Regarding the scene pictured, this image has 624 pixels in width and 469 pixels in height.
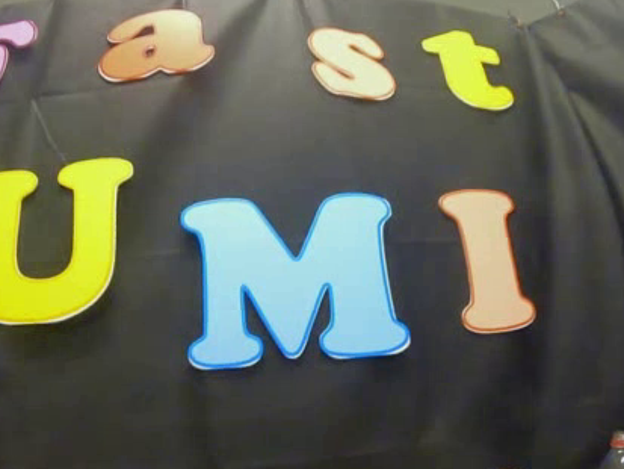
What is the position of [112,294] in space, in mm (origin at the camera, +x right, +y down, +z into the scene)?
(-306, 99, 703)

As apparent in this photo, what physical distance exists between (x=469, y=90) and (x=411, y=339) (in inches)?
24.60

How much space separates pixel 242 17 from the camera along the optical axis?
97.2cm

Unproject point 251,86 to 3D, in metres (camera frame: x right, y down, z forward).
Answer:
(-0.103, -0.328, 0.892)

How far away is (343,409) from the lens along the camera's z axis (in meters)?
0.70

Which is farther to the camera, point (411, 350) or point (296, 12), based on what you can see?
point (296, 12)

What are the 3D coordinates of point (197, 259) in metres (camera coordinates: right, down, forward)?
(-0.178, 0.042, 0.748)

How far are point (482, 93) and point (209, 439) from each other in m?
0.94

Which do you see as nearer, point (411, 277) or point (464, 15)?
point (411, 277)

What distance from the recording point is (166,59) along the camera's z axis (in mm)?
902

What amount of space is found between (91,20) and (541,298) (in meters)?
1.13

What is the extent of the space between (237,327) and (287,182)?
0.29 meters

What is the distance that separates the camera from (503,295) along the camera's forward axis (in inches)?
31.72

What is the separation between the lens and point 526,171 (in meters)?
0.92

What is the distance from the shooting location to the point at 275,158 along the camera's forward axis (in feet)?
2.75

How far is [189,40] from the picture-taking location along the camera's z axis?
0.93 m

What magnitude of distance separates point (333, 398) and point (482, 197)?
494 millimetres

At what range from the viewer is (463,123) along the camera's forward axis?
37.01 inches

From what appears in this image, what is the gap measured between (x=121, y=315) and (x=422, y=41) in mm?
917

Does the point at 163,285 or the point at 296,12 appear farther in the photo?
the point at 296,12

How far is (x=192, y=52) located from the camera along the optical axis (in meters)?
0.92
